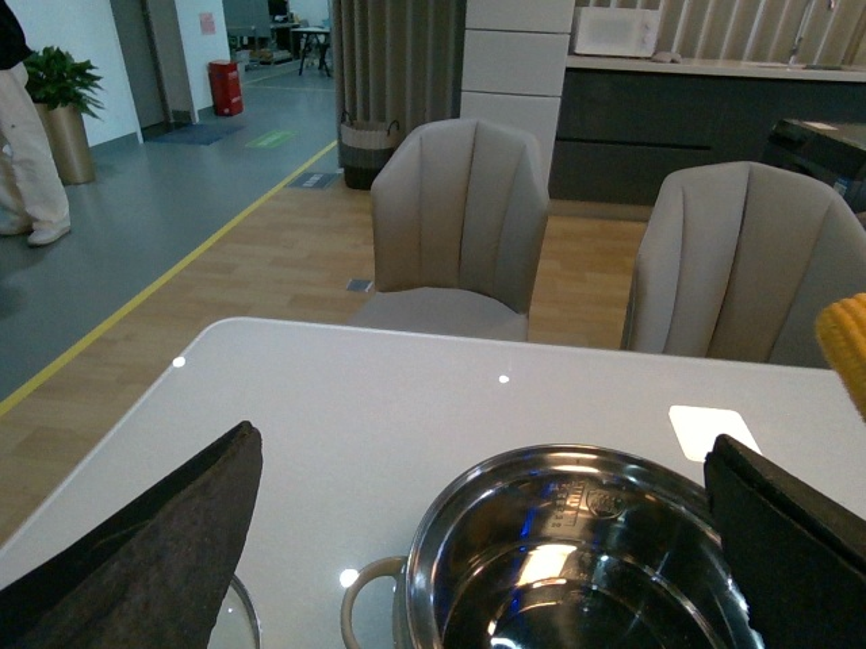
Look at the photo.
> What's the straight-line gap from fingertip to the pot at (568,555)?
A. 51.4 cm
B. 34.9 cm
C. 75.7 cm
B.
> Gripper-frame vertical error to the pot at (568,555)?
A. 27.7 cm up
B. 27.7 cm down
B.
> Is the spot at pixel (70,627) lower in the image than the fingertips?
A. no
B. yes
B.
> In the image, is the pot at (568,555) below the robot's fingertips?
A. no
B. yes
B.
